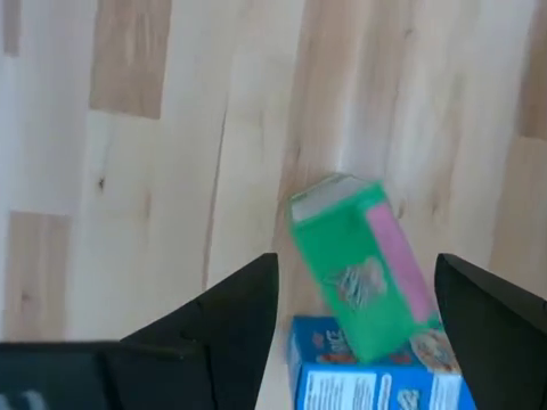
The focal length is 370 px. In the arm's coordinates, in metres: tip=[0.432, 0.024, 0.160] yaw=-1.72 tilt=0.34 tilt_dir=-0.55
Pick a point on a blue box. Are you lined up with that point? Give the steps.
Blue box: at (409, 380)
Where the gripper would land: (333, 246)
Offset right in the picture ≈ 0.057 m
Offset up in the picture ≈ -0.092 m
Picture right, in the arm's axes = (cos(yaw), sin(yaw)) = (cos(-1.72), sin(-1.72)) = (-0.149, -0.989)
Picture up, in the arm's axes = (-sin(yaw), cos(yaw)) = (0.989, -0.149)
Move = offset right × picture right + offset up × picture up = 0.057 × (-0.149, -0.989) + (-0.092) × (0.989, -0.149) = (-0.099, -0.043) m
New position = tip + move = (0.432, 0.024) + (-0.099, -0.043) = (0.333, -0.019) m
Distance to move = √((-0.099)² + (-0.043)²) = 0.108 m
Lined up (within 0.02 m)? 0.108 ≥ 0.02, so no
